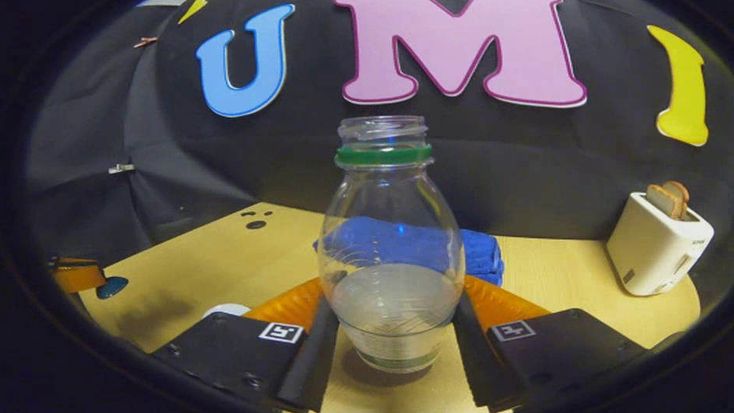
Is the camera more than 40 millimeters away from the point at (503, 306)? Yes or no? Yes
Is the camera more than 170 millimeters away from the point at (464, 44)? Yes or no? Yes
Is the camera more than 700 millimeters away from the point at (521, 248)? Yes or no? No
Is the camera more than 1000 millimeters away from the point at (305, 241)? Yes or no? No
Is the camera more than 1000 millimeters away from the point at (185, 192)? Yes or no? No
